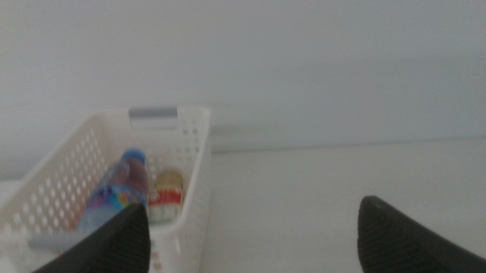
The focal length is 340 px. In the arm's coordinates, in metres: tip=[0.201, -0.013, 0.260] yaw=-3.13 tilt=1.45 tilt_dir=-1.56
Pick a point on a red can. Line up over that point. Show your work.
Red can: pixel (165, 199)
Spot straight below the gripper: below the image
Error right in the image ~ -0.109 m
Error up in the image ~ 0.270 m
Image right, in the arm's axes = (cos(yaw), sin(yaw)) = (cos(-3.13), sin(-3.13)) = (-1.000, -0.012)
Image up, in the arm's axes = (-sin(yaw), cos(yaw)) = (0.012, -1.000)
Move = error right * image right + error up * image up = -0.109 * (-1.000, -0.012) + 0.270 * (0.012, -1.000) = (0.112, -0.269) m
New position = tip + move = (0.201, -0.013) + (0.112, -0.269) = (0.313, -0.282) m
Distance to move = sqrt(0.112**2 + (-0.269)**2) = 0.291 m
Lined up already (within 0.02 m)? 0.291 >= 0.02, so no
